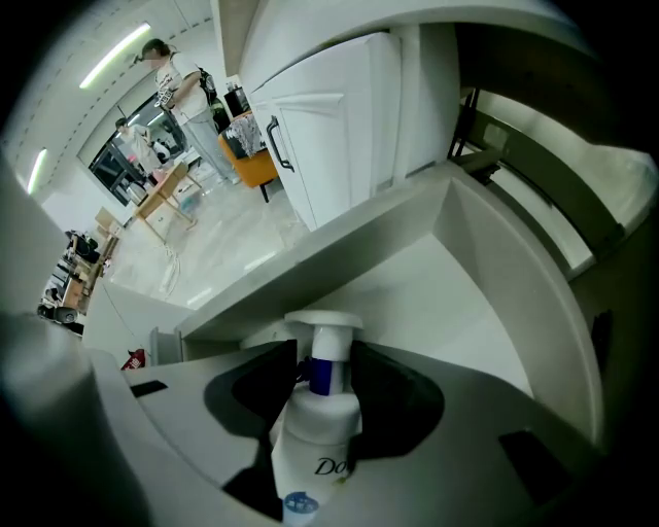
Of the surface at [193, 232] and the surface at [311, 141], nearest the camera position is the surface at [311, 141].
Of the surface at [188, 322] and the surface at [318, 217], nearest the camera position is the surface at [188, 322].
Of the surface at [197, 192] and the surface at [369, 261], nearest the camera position is the surface at [369, 261].
From where the picture was taken, the surface at [330, 290] is about 12 centimetres away.
Taking depth into account, the surface at [193, 232] and the surface at [197, 192] are 89 centimetres apart.
The surface at [188, 322] lies at a distance from the surface at [318, 217] of about 31 centimetres.
